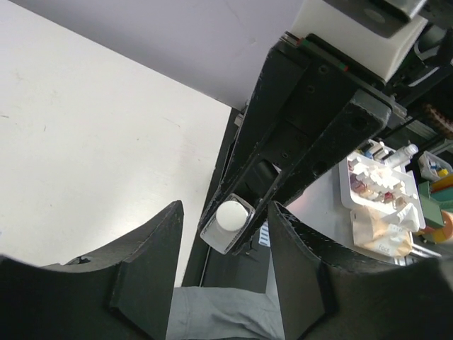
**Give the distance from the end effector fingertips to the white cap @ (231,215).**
0.013 m

